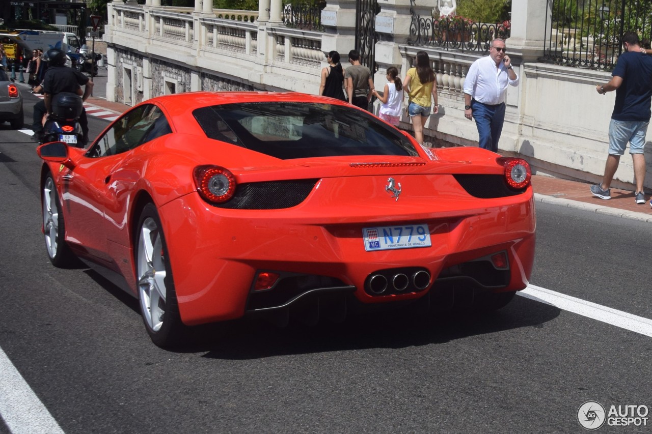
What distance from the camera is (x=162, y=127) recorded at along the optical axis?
225 inches

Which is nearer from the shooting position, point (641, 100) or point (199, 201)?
point (199, 201)

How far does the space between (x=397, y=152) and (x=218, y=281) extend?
1.51 meters

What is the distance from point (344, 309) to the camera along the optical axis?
4.91 meters

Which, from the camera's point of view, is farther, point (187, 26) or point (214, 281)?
point (187, 26)

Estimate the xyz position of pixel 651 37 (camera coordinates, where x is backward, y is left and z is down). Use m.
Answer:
(-12.74, -4.43, -2.44)

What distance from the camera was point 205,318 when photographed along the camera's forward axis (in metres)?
4.71

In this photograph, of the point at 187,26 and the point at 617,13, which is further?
the point at 187,26

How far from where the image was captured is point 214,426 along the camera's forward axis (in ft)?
13.2

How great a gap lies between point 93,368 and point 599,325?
9.64 ft

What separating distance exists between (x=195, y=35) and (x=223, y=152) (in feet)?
80.6

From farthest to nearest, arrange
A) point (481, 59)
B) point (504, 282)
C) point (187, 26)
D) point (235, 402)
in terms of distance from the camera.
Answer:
point (187, 26), point (481, 59), point (504, 282), point (235, 402)

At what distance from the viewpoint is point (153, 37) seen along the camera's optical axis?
33500mm

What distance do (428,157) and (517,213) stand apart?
63 cm

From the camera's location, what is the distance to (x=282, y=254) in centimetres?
459

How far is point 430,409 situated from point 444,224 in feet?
3.65

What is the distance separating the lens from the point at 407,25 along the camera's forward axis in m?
17.0

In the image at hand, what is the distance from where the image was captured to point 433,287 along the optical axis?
498cm

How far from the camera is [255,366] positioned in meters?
4.82

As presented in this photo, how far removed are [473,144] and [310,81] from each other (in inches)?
261

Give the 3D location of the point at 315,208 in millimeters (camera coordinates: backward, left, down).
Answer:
(-4641, 52, -40)

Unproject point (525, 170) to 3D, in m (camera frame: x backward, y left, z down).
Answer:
(-5.33, -1.14, -0.26)

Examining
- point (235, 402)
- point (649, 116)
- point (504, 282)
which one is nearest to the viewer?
point (235, 402)
